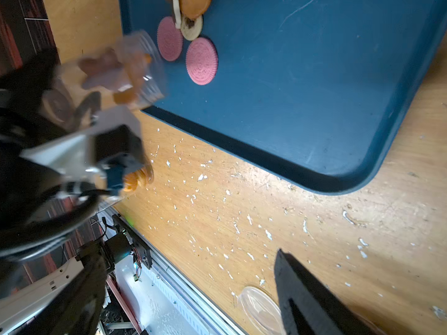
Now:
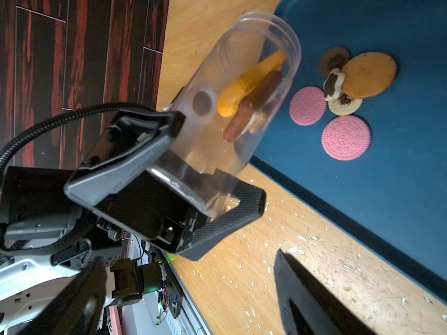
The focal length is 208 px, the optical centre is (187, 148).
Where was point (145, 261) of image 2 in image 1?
[111, 235]
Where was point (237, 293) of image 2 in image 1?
[180, 229]
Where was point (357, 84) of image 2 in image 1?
[191, 3]
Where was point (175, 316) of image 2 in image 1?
[149, 267]
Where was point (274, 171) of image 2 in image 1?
[168, 114]
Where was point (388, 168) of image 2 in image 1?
[233, 79]
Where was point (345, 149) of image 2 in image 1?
[203, 73]
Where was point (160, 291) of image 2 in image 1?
[132, 253]
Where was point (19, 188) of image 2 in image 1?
moved
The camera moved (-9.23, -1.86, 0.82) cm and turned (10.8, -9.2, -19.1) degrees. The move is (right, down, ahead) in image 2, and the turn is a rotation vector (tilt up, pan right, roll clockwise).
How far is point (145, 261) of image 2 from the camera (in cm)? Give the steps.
Same point in image 1: (111, 235)
Lens distortion: small, but non-square pixels can throw off triangulation
Depth ≈ 62.1 cm
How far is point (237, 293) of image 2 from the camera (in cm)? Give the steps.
Same point in image 1: (180, 229)
Lens distortion: small, but non-square pixels can throw off triangulation
Depth ≈ 33.7 cm
